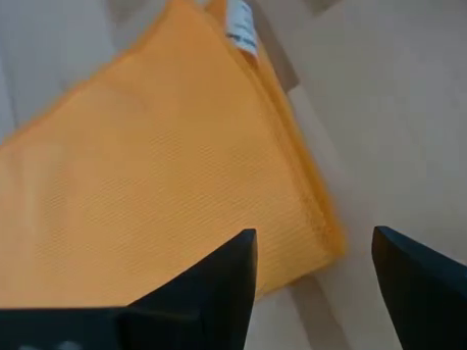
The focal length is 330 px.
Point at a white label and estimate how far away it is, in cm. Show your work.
Position in the image: (242, 34)
Opposite edges: (226, 27), (253, 27)
Size in pixels = 253 - 226 = 27 px
True size ~ 1.3 cm
Distance = focal length * true size / size in pixels = 330 * 1.3 / 27 = 15.9 cm
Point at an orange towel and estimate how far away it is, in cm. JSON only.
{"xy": [160, 164], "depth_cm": 17.3}
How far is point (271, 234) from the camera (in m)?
0.144
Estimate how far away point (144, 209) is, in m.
0.172
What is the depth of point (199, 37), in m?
0.173
